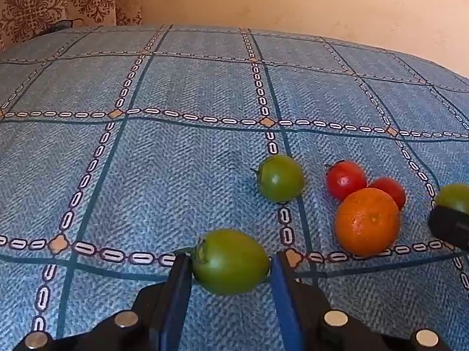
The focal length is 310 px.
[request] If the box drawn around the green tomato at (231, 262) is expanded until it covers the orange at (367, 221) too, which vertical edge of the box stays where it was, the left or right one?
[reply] left
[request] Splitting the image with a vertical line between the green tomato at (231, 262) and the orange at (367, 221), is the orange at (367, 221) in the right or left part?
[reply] right
